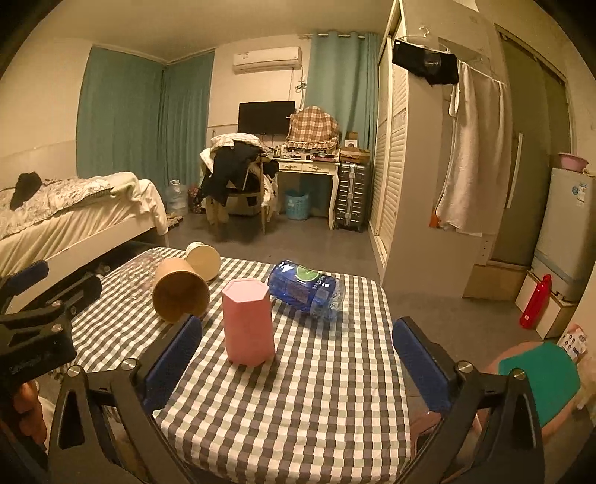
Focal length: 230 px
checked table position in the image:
(317, 402)
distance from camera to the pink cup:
9.1 inches
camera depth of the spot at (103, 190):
37.3 inches
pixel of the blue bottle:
(307, 290)
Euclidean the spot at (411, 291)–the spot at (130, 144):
146.9 inches
